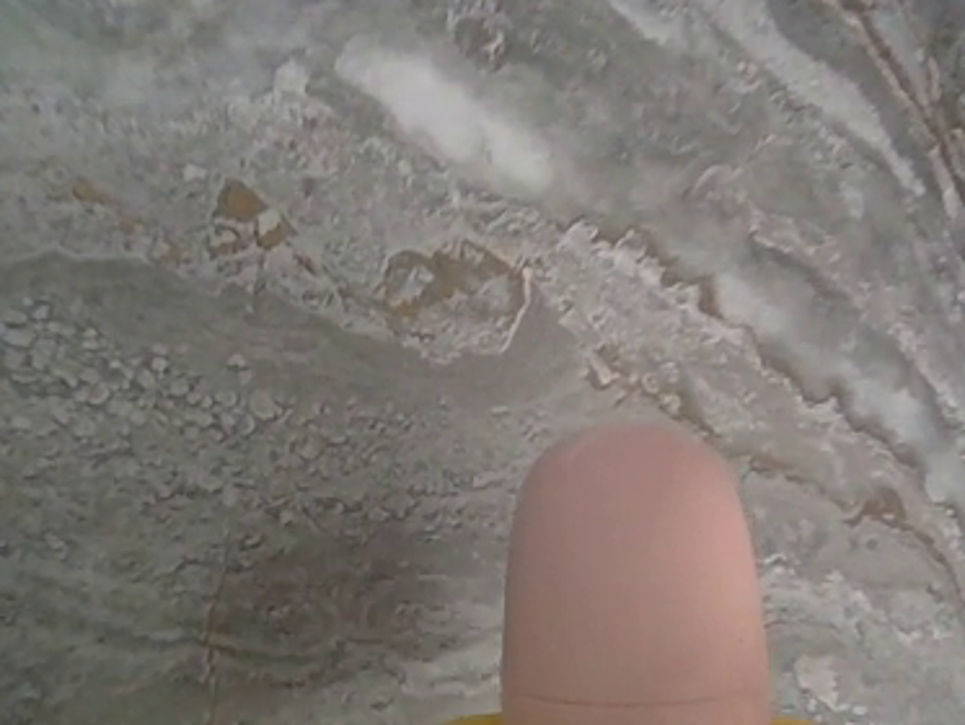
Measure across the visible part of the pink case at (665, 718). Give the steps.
Actual size ≈ 1.9 cm
Edge pixels: (503, 718), (772, 718)
Apparent size = 772 - 503 = 269 px
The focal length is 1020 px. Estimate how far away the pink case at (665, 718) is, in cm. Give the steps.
Distance = focal length * actual size / apparent size = 1020 * 1.9 / 269 = 7.2 cm
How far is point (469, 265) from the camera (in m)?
0.141
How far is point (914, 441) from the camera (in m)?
0.189
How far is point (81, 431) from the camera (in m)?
0.110
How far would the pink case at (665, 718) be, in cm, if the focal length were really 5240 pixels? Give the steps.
Distance = focal length * actual size / apparent size = 5240 * 1.9 / 269 = 37.0 cm
